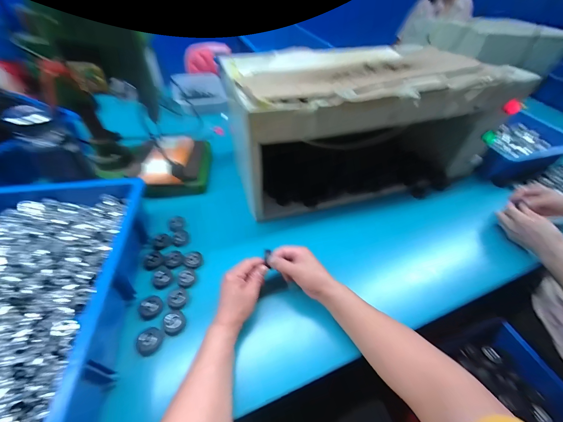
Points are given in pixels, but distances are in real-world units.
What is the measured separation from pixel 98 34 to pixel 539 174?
4.466 ft

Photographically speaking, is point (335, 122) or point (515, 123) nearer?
point (335, 122)

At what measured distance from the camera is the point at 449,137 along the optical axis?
2.285 feet

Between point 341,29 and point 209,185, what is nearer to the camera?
point 209,185

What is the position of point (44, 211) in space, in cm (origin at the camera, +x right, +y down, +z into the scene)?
(-48.6, 0.1, 48.8)

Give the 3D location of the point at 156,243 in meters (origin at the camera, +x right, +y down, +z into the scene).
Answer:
(-0.272, 0.071, 0.517)

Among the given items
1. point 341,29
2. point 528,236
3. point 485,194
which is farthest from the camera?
point 341,29

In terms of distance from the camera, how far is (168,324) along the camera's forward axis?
1.300ft

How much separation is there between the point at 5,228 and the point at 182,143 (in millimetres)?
408

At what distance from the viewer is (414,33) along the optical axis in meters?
1.337

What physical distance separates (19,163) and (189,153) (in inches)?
16.76

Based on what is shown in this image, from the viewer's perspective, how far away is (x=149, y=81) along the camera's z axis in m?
0.533

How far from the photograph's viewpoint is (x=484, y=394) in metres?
0.283

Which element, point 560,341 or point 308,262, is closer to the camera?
point 308,262

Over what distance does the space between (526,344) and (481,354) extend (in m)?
0.103

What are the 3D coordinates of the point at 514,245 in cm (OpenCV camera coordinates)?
(56.2, 8.4, 57.3)

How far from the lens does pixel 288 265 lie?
419 mm

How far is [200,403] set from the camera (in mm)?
295

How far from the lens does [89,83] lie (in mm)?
494

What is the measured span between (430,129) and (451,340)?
0.593 meters

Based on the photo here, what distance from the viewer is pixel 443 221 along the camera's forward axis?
69.0 centimetres

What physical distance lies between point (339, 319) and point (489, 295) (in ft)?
1.786

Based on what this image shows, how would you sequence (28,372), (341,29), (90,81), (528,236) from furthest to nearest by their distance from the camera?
(341,29) → (528,236) → (90,81) → (28,372)
